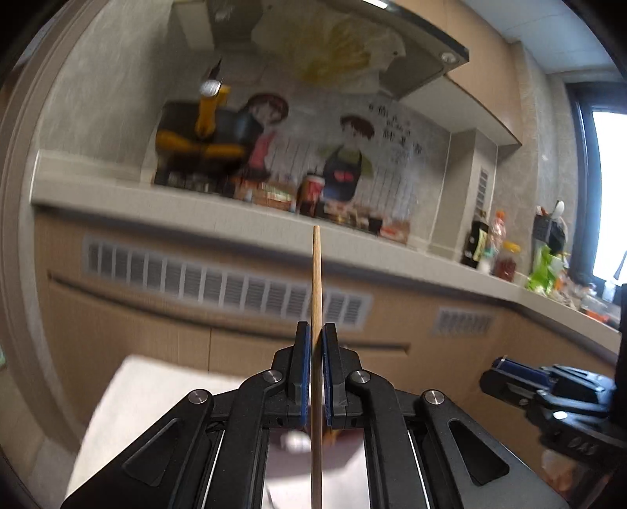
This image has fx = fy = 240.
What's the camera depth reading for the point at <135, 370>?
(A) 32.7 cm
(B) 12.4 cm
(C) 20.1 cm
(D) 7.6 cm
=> A
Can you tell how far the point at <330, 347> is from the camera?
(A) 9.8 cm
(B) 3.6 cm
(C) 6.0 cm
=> A
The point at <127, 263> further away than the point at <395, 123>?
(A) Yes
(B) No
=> B
